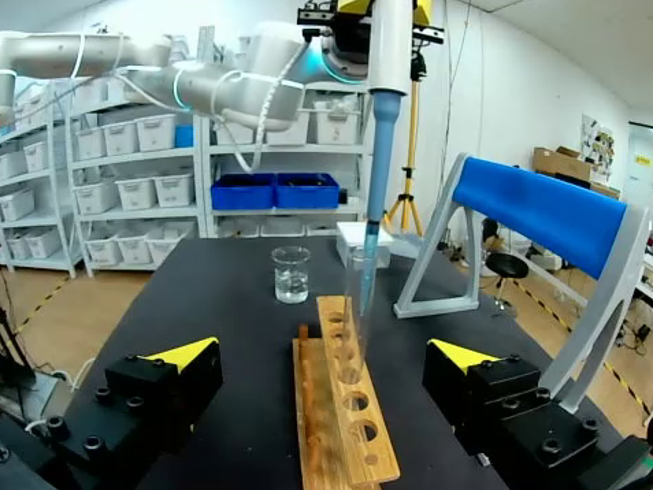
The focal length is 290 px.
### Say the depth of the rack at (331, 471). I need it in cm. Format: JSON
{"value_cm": 20.3}

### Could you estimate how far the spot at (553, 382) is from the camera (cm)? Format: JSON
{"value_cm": 16.4}

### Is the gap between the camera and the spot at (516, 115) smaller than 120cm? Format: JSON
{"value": false}

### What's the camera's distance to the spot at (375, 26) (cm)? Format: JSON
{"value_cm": 12.4}

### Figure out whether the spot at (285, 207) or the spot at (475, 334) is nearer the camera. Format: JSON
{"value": "spot at (475, 334)"}

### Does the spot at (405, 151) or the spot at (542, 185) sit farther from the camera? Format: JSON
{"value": "spot at (405, 151)"}

